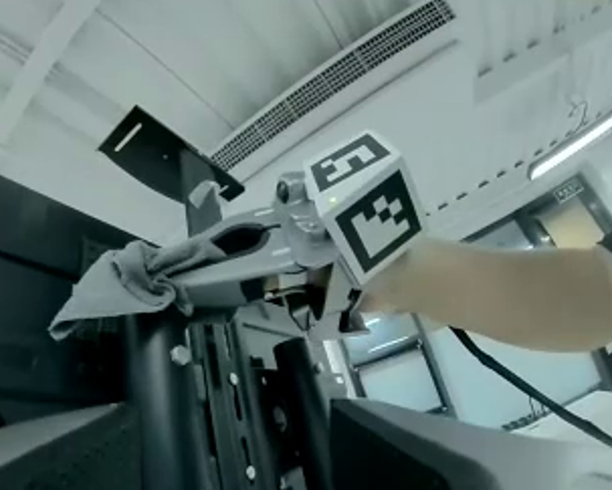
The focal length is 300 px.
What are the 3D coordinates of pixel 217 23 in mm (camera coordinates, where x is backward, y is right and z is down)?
(-1176, -355, -1016)

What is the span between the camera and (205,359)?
26.3 cm

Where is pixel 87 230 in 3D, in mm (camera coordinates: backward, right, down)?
(-329, -278, -21)

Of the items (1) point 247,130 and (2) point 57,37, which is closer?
(2) point 57,37

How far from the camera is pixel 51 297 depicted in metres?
0.225

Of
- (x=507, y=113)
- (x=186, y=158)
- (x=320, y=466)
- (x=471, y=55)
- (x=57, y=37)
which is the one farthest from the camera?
(x=507, y=113)

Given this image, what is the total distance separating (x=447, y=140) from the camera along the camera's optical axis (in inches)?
97.33

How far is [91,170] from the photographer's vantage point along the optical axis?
4.973 feet

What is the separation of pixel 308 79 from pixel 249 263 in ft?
4.602

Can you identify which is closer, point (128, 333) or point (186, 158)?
point (128, 333)

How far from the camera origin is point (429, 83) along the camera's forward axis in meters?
1.502

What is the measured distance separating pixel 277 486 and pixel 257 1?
1.627m

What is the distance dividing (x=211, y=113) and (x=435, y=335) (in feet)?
11.082

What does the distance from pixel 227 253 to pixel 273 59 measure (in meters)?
1.523

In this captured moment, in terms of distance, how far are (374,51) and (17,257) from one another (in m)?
1.530

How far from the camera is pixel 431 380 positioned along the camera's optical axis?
3.358 meters

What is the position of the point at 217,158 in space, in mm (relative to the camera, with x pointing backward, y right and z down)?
(-1538, -457, -467)

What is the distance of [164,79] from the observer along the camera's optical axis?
1294mm

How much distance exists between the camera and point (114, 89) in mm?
1219

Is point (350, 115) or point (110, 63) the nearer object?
point (110, 63)

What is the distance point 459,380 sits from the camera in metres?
3.243

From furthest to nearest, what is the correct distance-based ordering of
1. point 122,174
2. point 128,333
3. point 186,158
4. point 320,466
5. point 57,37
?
point 122,174 → point 57,37 → point 186,158 → point 320,466 → point 128,333

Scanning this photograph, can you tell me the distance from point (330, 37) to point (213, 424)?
5.663 feet
